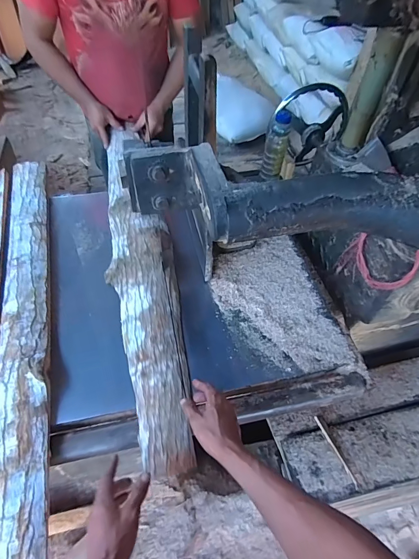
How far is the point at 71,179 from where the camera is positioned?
231.7 cm

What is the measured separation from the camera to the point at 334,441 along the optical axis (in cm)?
82.6

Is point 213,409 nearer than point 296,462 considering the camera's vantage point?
Yes

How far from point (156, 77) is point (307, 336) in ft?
3.209

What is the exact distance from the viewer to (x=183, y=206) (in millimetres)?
555

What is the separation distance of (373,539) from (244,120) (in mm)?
2536

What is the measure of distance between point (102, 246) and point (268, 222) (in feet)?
1.979

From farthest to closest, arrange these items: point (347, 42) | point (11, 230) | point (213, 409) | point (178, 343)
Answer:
point (347, 42)
point (11, 230)
point (178, 343)
point (213, 409)

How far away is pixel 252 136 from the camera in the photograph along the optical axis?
2477 mm

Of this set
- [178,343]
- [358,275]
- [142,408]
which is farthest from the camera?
[358,275]

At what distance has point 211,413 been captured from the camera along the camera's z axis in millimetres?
539

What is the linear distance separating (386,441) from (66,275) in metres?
0.858

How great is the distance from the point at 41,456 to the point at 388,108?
3.214 ft

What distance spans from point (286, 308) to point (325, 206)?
1.395ft

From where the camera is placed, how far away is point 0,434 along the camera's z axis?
581 millimetres

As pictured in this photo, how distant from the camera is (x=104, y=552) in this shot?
16.54 inches

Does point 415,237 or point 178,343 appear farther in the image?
point 178,343

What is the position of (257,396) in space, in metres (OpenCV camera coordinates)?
(0.091, 0.223, 0.658)

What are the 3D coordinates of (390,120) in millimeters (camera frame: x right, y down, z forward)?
(421, -371, 802)

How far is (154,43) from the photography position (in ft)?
3.505

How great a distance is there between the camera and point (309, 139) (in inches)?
44.67

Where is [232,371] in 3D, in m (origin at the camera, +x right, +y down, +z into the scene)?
(0.045, 0.182, 0.683)

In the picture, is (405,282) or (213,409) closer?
(213,409)
